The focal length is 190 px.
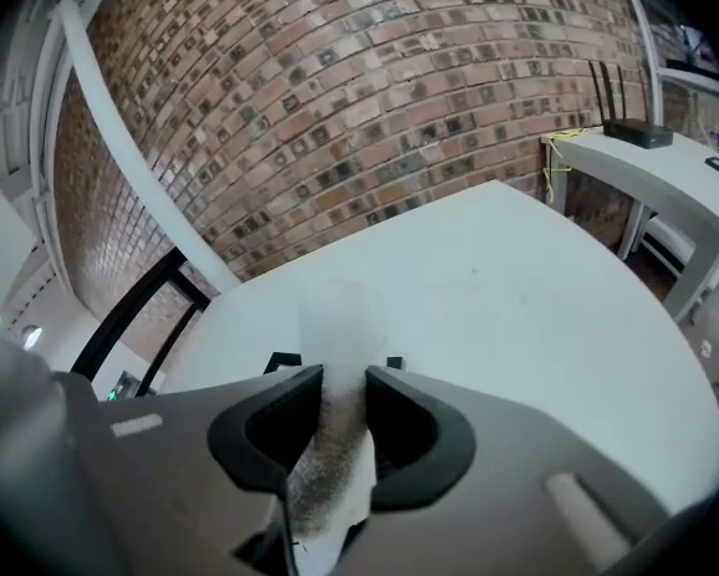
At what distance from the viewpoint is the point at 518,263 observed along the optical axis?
0.167m

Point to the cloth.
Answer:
(338, 335)

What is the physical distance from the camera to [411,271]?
23.2cm

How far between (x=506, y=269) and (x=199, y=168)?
87.5cm

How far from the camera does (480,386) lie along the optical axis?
0.386 feet

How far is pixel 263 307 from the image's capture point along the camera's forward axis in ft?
1.071

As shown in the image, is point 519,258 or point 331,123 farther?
point 331,123

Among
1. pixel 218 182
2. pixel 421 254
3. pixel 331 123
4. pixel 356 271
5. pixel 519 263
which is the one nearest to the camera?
pixel 519 263

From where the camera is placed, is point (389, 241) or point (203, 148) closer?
point (389, 241)

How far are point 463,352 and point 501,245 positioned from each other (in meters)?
0.143

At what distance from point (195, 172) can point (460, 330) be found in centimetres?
87.2

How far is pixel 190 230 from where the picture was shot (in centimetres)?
49.4

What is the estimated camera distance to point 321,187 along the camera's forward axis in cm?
53.3

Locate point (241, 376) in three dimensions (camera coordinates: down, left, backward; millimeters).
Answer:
(127, 163, -224)

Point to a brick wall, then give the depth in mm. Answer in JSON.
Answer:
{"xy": [363, 101], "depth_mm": 360}

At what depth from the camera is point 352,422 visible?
0.331 feet

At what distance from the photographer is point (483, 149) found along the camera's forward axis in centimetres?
41.7

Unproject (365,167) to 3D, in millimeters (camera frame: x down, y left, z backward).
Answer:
(-356, -20, -489)

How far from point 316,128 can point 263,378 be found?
1.956ft
